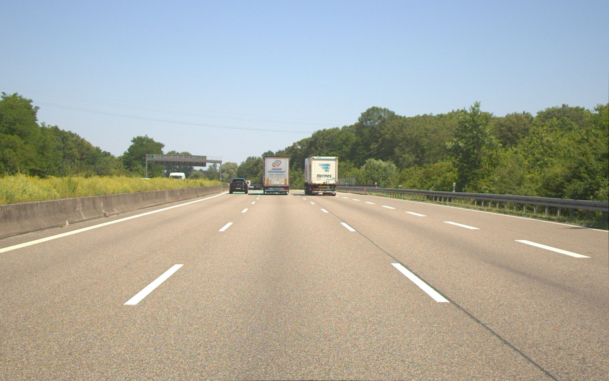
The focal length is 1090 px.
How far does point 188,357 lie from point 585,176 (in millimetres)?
39068

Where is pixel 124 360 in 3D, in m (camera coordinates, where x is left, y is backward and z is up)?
(1.48, -9.01, -1.43)

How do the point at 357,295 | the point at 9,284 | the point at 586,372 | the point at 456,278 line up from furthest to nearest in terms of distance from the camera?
the point at 456,278 → the point at 9,284 → the point at 357,295 → the point at 586,372

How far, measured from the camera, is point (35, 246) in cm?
2339

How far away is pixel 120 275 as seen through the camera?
16.6 metres

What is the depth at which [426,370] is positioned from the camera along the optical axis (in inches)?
337

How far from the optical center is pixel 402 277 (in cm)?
1657

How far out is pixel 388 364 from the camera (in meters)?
8.87

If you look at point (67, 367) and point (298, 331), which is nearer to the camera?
point (67, 367)

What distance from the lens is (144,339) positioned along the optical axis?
10.1m

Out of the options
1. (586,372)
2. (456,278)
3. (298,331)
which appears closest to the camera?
(586,372)

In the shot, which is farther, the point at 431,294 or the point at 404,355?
the point at 431,294

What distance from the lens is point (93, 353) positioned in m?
9.38

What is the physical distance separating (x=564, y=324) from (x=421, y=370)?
315 cm

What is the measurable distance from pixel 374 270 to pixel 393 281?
6.11 ft

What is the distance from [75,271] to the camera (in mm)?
17183

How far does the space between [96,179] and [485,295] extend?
31884 mm

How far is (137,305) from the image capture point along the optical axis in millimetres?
12834

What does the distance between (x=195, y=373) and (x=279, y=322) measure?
3.03 metres

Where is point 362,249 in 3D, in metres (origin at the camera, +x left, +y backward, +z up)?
(-1.24, -22.68, -1.30)

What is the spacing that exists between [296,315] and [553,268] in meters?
7.85

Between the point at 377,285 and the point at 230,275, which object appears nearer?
the point at 377,285

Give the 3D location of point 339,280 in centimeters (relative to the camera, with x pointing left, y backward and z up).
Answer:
(-54, -1610, -138)
